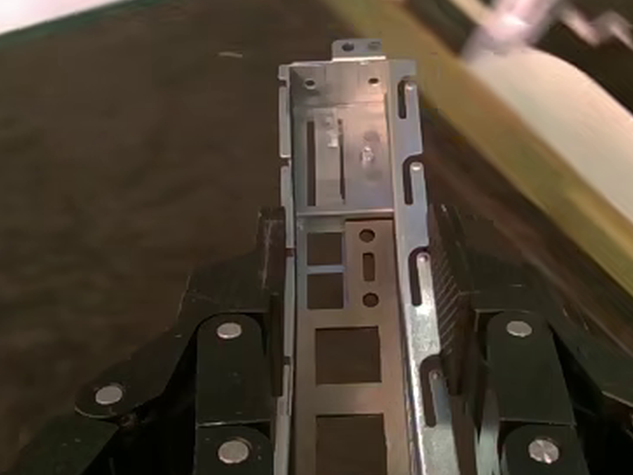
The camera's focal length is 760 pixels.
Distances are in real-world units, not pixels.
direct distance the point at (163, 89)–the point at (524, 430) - 319 mm
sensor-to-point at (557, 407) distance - 100 mm
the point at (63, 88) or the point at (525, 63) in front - The point at (63, 88)
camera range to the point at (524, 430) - 96 mm
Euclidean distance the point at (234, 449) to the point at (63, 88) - 308 mm
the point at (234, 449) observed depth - 95 mm
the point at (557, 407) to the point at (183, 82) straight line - 320 mm
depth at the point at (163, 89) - 381 mm
